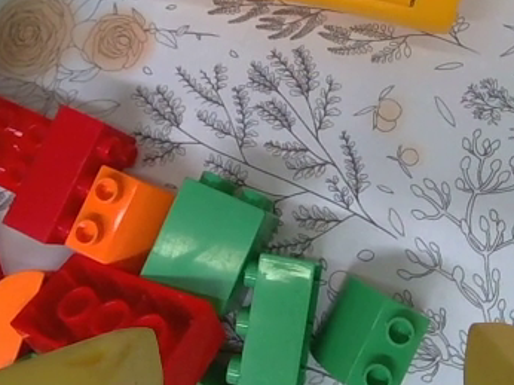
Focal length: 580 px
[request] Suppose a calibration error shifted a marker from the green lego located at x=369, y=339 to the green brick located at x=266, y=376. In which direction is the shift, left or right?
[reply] Left
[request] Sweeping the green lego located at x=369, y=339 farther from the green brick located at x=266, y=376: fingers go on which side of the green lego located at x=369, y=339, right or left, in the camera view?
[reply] Left
